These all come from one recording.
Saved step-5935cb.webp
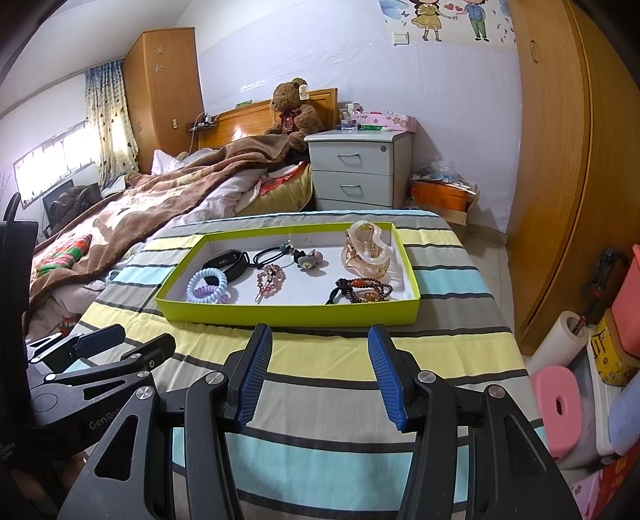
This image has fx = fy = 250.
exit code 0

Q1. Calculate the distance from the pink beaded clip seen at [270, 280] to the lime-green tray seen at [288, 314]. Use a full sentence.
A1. The estimated distance from the lime-green tray seen at [288, 314] to the pink beaded clip seen at [270, 280] is 7.9cm.

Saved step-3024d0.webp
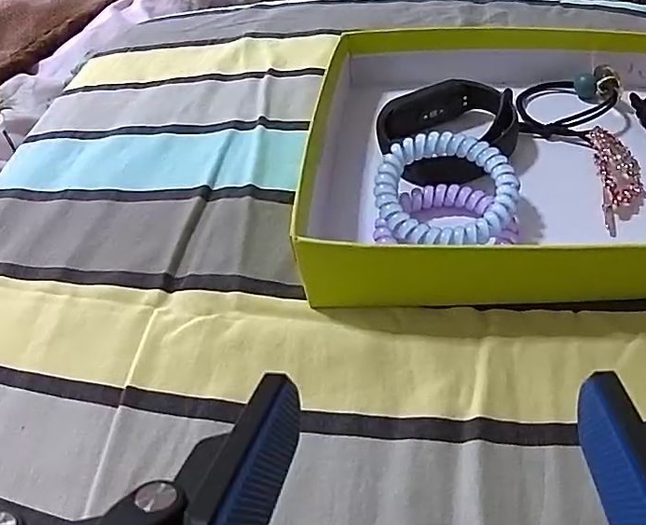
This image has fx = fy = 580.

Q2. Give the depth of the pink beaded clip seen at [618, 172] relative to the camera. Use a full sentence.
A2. In camera coordinates, the pink beaded clip seen at [618, 172] has a depth of 22.4cm.

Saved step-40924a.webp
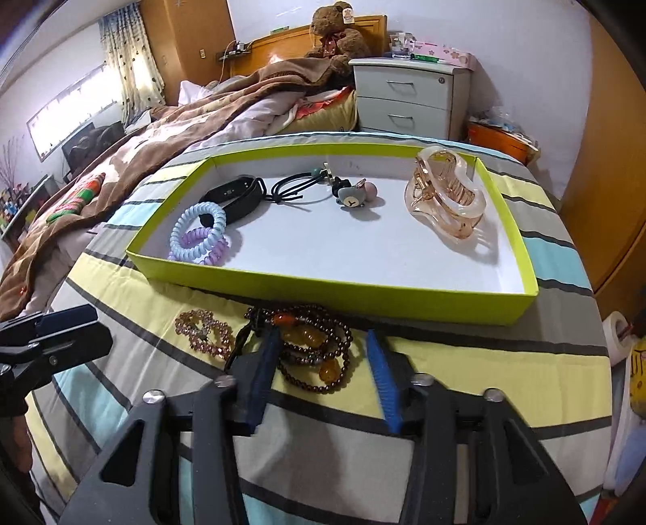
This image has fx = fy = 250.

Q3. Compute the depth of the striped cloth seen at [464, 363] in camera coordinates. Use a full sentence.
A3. Seen from the camera, the striped cloth seen at [464, 363] lies at a depth of 10.7cm.

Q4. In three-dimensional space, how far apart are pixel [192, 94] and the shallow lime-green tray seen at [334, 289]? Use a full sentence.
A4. The real-world distance between pixel [192, 94] and the shallow lime-green tray seen at [334, 289] is approximately 209.6cm.

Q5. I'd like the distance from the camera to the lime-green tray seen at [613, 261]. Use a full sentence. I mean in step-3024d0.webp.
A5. The estimated depth of the lime-green tray seen at [613, 261] from the camera is 16.7cm.

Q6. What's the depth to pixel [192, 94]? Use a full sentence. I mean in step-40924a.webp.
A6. The range from the camera to pixel [192, 94] is 135.6cm.

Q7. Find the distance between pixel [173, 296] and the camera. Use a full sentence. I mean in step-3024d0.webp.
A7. The z-distance from the camera to pixel [173, 296] is 22.0cm.

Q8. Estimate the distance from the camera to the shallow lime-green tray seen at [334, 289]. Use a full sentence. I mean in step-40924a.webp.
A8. The depth of the shallow lime-green tray seen at [334, 289] is 11.5cm.

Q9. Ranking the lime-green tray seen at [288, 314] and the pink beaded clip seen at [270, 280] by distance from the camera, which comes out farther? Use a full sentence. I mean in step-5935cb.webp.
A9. Of the lime-green tray seen at [288, 314] and the pink beaded clip seen at [270, 280], the one sitting further away is the pink beaded clip.

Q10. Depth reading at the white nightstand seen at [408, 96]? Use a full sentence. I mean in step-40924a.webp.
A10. The depth of the white nightstand seen at [408, 96] is 69.1cm.

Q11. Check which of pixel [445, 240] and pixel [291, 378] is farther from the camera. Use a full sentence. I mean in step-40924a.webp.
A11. Of pixel [445, 240] and pixel [291, 378], the more remote from the camera is pixel [445, 240].

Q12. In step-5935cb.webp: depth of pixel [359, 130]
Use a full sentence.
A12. Pixel [359, 130] is at a depth of 106.9cm.

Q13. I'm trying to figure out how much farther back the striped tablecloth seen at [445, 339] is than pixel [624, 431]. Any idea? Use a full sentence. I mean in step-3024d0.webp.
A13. The depth of the striped tablecloth seen at [445, 339] exceeds that of pixel [624, 431] by 10.4cm.

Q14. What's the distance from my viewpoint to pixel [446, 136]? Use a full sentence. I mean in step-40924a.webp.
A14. In camera coordinates, pixel [446, 136] has a depth of 71.9cm.

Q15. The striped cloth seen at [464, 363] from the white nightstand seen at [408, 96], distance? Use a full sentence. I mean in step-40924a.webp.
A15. The striped cloth seen at [464, 363] and the white nightstand seen at [408, 96] are 92.3cm apart.

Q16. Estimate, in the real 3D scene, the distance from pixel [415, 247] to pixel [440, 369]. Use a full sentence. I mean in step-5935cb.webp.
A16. As the crow flies, pixel [415, 247] to pixel [440, 369] is 19.0cm.

